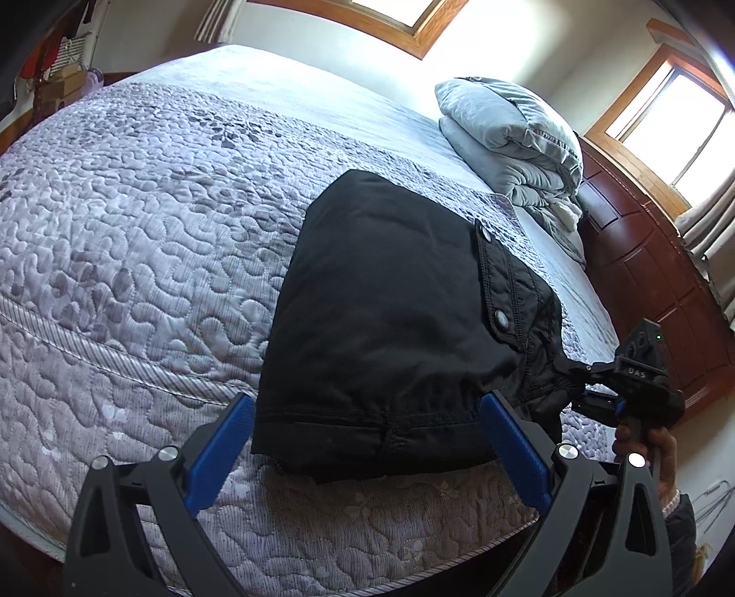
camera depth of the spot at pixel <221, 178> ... 28.2 cm
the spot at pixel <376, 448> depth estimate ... 13.1 cm
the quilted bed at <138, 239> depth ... 18.4 cm
